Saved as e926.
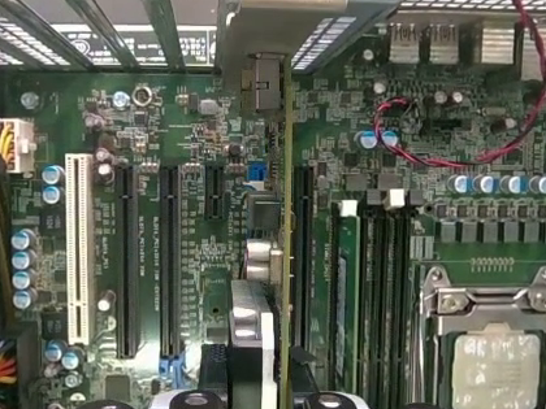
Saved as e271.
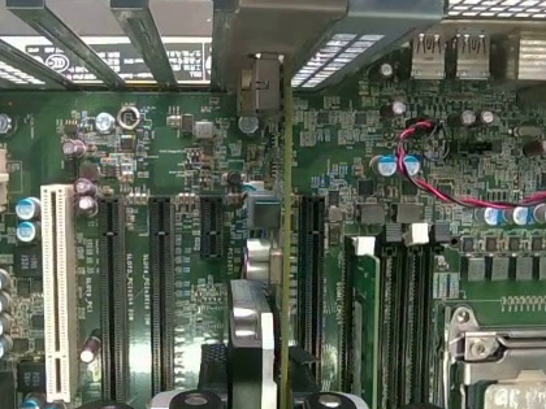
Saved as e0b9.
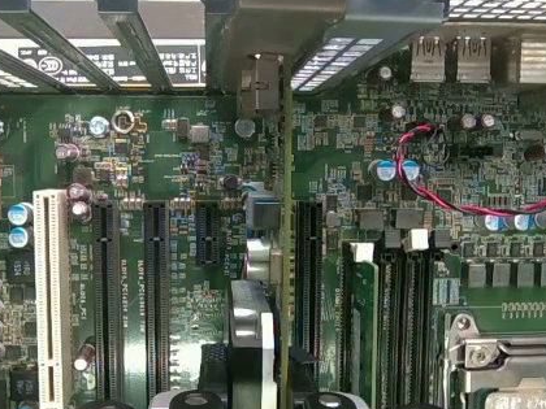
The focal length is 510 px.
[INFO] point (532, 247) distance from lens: 8.8 in
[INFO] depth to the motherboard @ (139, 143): 7.9 in
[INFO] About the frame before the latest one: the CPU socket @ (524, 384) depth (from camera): 9.0 in
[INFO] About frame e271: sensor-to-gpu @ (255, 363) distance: 4.9 in
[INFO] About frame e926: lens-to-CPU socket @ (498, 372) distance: 10.1 in
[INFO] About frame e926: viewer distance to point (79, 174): 8.6 in
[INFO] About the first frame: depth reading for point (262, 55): 5.5 in
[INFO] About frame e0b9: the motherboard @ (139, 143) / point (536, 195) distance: 6.6 in
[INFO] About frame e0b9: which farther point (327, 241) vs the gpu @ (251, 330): point (327, 241)
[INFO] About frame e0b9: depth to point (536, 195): 8.8 in
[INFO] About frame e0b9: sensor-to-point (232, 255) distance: 8.2 in
